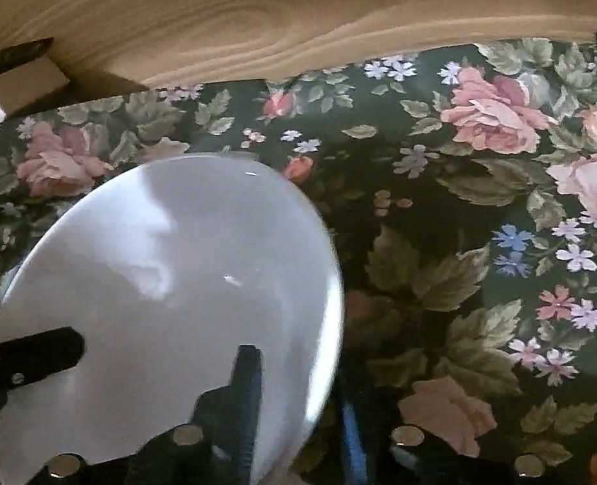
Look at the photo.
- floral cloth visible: Yes
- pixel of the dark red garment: Can't see any dark red garment
